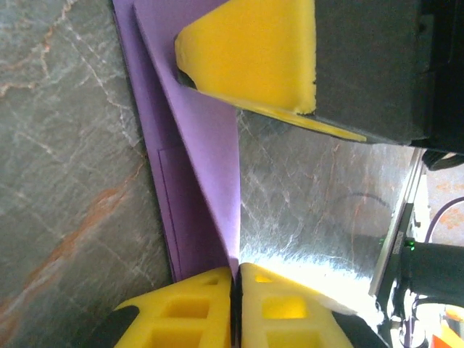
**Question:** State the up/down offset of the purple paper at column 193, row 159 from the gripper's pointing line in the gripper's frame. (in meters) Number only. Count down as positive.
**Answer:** -0.037

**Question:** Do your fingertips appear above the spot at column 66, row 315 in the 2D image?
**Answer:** yes

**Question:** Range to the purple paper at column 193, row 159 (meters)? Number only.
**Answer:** 0.090

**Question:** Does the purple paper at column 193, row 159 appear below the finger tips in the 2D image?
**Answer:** no

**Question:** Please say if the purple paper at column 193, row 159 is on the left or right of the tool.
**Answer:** left

